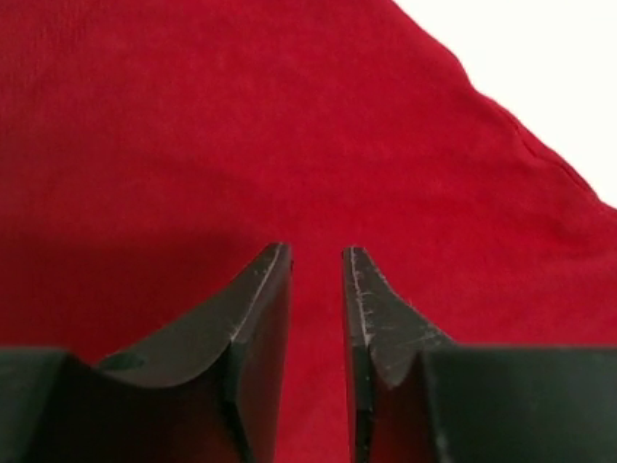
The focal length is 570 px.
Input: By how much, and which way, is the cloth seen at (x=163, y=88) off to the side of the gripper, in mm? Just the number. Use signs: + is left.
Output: 45
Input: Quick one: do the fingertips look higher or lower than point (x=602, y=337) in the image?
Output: higher
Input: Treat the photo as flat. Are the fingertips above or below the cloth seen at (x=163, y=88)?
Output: below
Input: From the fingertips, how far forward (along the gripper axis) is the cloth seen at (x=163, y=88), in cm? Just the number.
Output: 4.6
